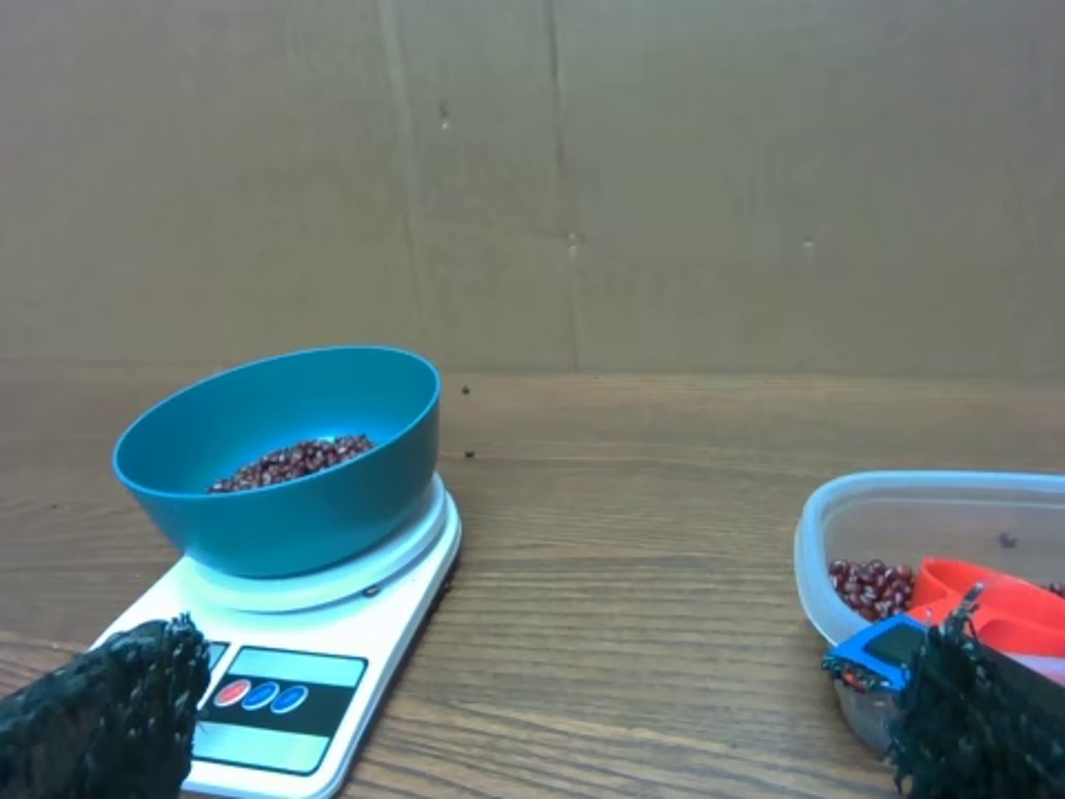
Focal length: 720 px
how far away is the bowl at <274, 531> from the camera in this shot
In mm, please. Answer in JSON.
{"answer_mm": 323}
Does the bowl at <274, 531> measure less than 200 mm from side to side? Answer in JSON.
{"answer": true}
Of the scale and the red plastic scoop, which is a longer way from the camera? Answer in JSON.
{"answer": "scale"}
